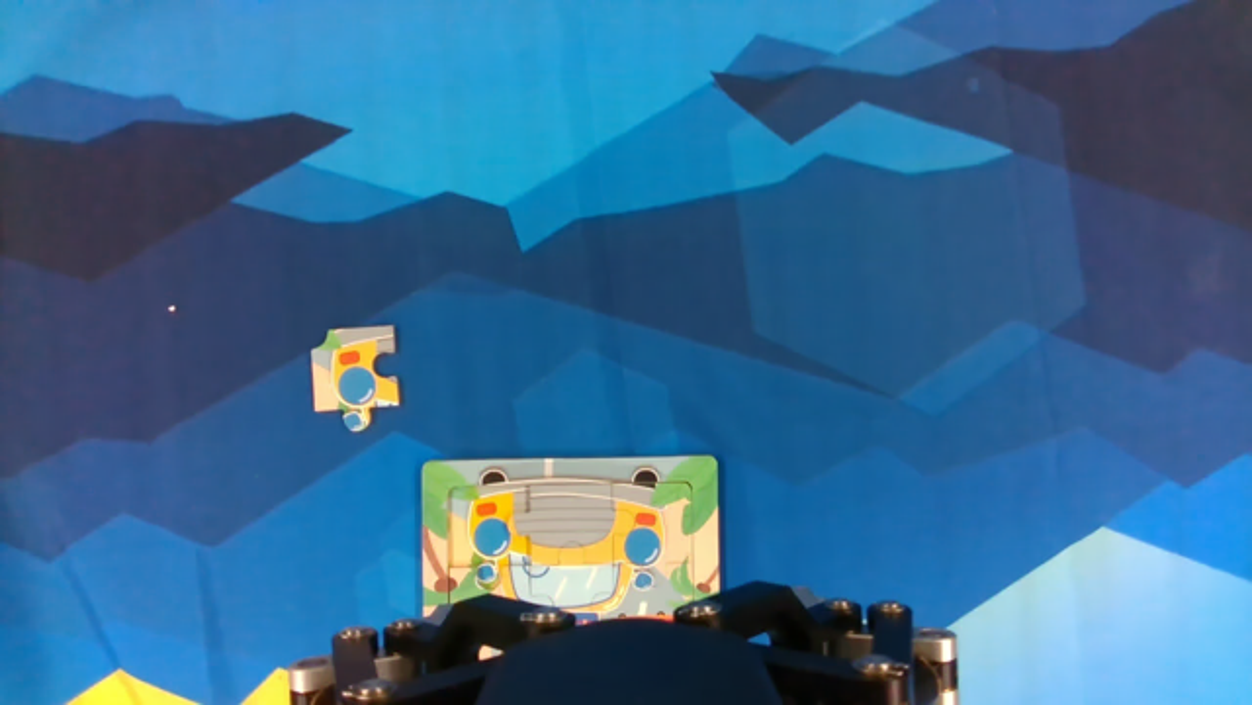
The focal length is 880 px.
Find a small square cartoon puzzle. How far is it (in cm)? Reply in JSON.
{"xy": [580, 535], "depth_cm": 44.1}
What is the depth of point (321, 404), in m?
0.44
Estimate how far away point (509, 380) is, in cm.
44.3
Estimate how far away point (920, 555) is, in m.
0.45
